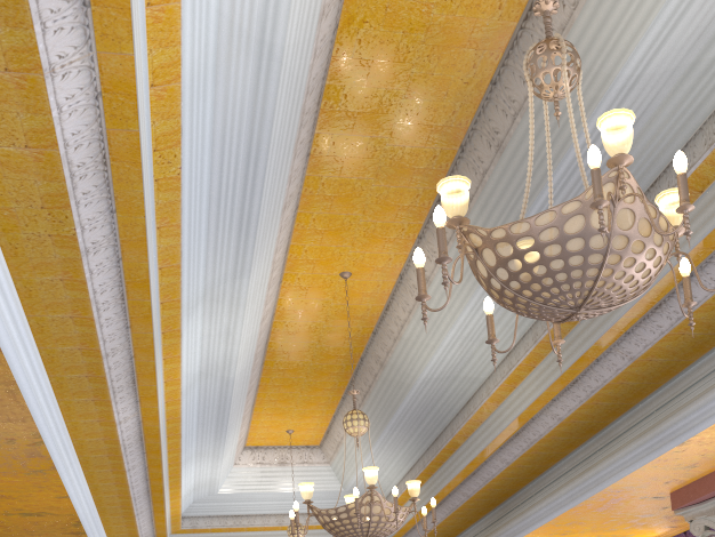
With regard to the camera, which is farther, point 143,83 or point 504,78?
point 504,78

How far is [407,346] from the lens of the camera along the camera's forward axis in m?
8.41

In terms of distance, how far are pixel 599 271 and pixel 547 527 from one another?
20.1ft

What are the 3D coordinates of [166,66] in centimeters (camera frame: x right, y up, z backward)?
(-73, 72, -424)

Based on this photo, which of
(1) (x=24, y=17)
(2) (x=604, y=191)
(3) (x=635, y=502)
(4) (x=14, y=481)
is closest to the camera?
(2) (x=604, y=191)

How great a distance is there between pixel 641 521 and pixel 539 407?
7.04ft

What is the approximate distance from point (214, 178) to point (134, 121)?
1414 mm

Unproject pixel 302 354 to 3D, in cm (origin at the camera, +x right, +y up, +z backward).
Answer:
(-51, -77, -923)

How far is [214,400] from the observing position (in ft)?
28.6

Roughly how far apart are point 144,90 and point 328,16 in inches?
47.3

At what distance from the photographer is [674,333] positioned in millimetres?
6176

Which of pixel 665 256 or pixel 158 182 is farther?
pixel 158 182

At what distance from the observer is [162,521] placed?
10.5 m

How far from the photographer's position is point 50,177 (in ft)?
14.1

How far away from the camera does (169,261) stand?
5629mm

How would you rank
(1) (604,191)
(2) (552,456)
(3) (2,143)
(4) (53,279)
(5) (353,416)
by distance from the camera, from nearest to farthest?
(1) (604,191)
(3) (2,143)
(4) (53,279)
(5) (353,416)
(2) (552,456)

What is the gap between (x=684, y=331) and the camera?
20.2ft

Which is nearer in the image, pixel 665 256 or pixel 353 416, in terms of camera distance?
pixel 665 256

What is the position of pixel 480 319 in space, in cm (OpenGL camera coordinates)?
(91, -36, -747)

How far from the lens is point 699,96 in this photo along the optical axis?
197 inches

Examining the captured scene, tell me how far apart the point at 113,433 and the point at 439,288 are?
2.61 meters

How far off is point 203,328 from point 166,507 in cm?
353

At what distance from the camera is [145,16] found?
156 inches
